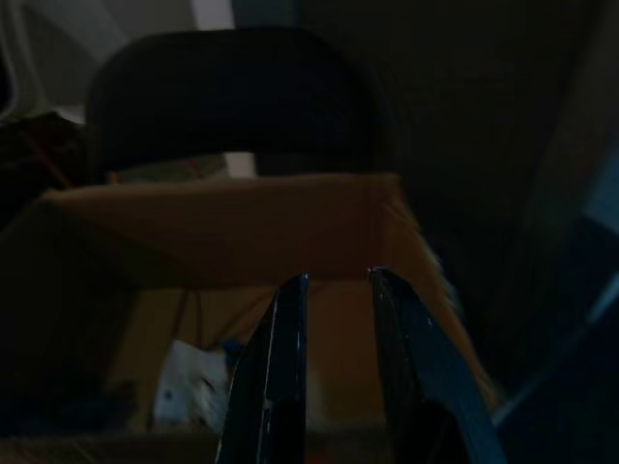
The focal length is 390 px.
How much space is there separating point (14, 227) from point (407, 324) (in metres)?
0.508

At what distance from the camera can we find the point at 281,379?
0.227 ft

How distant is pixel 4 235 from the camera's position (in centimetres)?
43.0

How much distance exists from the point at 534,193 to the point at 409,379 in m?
0.453

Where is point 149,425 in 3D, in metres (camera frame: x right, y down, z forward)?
(-0.182, 0.226, 0.443)

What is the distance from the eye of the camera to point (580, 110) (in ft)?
1.238

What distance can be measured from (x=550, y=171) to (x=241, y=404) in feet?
1.502

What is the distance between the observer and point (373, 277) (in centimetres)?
10.6

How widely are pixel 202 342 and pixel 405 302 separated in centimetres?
48.8

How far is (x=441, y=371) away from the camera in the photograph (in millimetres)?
69

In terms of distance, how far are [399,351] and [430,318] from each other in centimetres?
1.1

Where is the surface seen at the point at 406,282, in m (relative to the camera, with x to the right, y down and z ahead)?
(0.024, 0.014, 0.097)

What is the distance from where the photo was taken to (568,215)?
425 mm

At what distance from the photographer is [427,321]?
0.264 feet

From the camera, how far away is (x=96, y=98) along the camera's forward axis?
0.559 metres

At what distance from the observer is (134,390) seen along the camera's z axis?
18.83 inches

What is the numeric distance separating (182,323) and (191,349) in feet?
0.182

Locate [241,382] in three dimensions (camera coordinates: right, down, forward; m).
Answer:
(-0.013, 0.029, 0.072)
